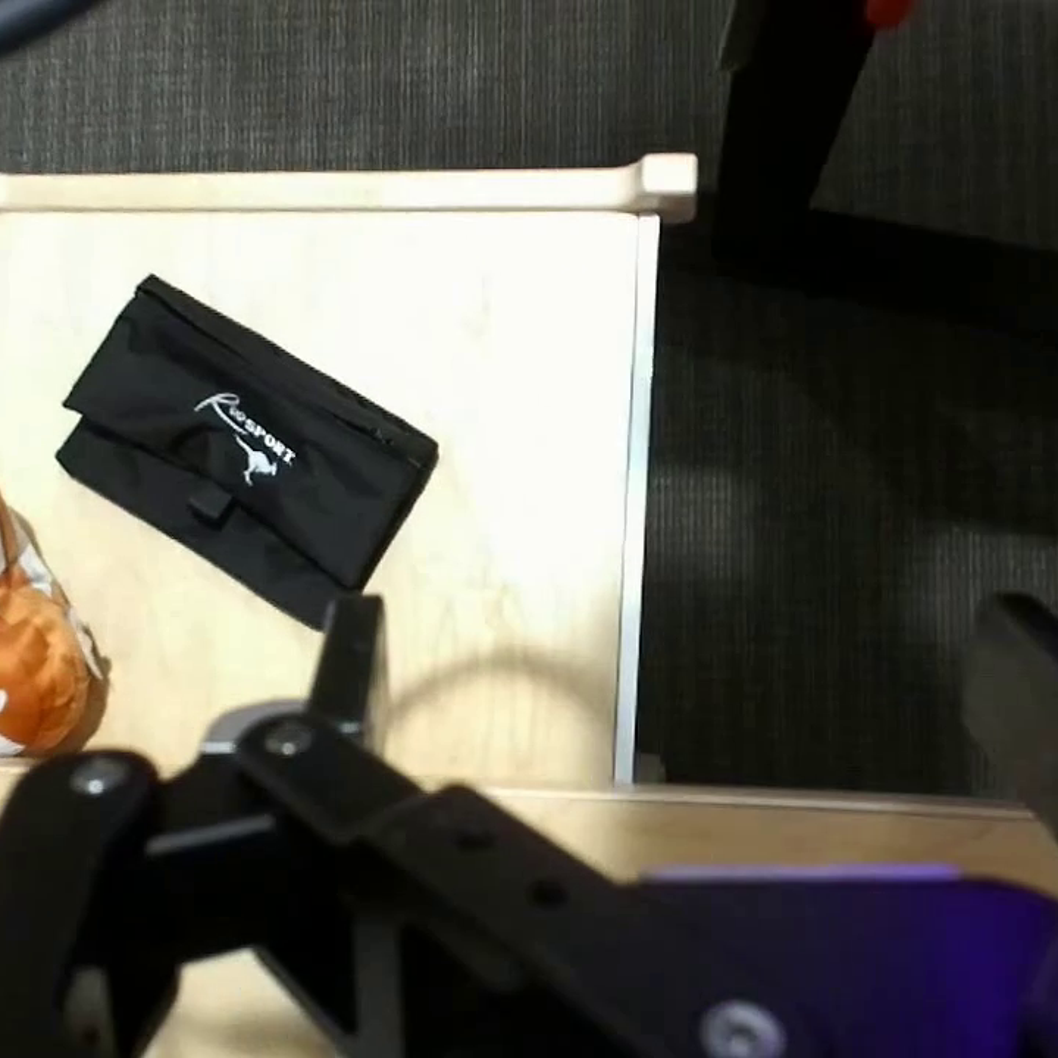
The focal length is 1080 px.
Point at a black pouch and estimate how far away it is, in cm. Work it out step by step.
Pixel: (224, 443)
Edges: (89, 362), (388, 543)
Span in the image = √((388 - 89)² + (543 - 362)²) = 350 px
Real span ≈ 16.7 cm
Depth = focal length · real span / span in the image = 1080 · 16.7 / 350 = 51.5 cm
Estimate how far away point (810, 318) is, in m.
1.16
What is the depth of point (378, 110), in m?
1.25
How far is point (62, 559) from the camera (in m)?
0.53
